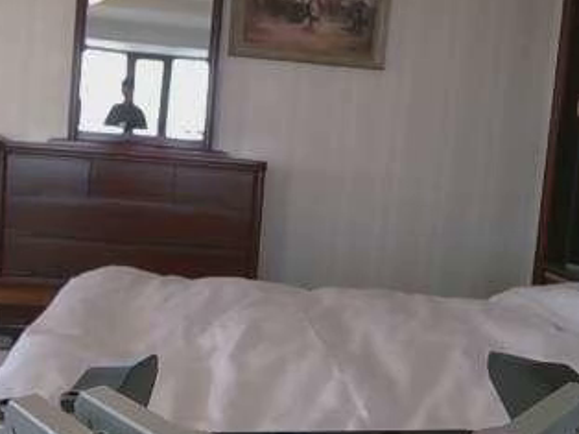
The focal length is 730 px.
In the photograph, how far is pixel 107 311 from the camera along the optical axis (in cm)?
135.8

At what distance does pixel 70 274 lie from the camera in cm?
314.7

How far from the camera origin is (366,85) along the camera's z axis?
376.6 cm

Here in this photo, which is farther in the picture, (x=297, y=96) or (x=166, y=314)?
(x=297, y=96)

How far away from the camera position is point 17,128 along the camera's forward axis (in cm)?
352.5

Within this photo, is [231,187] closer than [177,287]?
No

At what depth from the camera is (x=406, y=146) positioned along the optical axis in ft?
12.576

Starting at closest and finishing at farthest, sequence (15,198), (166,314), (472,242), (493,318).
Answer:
1. (166,314)
2. (493,318)
3. (15,198)
4. (472,242)

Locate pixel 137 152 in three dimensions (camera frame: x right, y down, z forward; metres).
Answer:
(-0.662, -0.281, 3.160)

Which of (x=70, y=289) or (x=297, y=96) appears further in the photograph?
(x=297, y=96)

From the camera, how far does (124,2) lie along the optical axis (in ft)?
11.507

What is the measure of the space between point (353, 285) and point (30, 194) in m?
1.690

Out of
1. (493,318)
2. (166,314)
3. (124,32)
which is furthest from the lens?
(124,32)

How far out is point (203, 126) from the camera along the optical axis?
3.639 metres

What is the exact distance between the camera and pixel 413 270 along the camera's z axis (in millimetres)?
3907

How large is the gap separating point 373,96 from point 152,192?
130.5 centimetres

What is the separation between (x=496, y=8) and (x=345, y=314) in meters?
2.844

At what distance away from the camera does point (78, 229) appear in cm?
314.1

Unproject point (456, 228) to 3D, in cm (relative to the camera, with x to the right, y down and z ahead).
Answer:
(89.5, 5.9, 391.8)

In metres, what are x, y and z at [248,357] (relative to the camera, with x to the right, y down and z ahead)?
(-0.063, 0.213, 1.114)

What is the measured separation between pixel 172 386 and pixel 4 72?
9.662 feet

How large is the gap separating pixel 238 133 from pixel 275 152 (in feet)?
0.692

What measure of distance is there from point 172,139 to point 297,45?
79.3 centimetres
